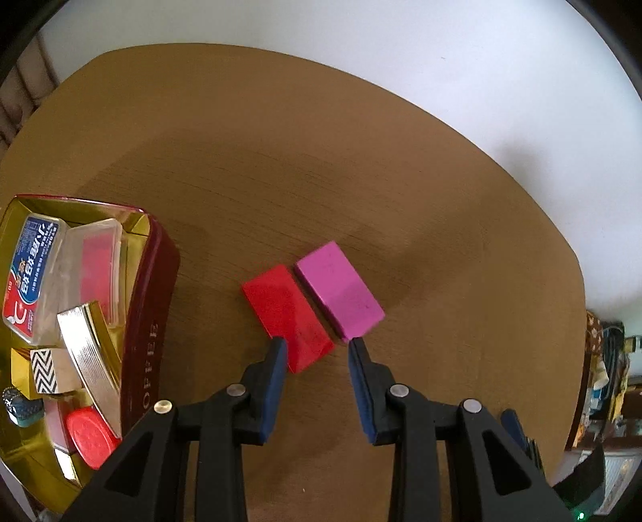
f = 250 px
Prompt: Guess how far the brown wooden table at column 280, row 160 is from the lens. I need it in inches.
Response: about 6.4 in

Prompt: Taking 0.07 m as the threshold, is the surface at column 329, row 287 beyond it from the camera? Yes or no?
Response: yes

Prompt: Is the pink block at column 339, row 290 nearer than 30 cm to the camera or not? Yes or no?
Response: yes

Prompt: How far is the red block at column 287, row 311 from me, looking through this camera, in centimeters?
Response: about 12.8 cm

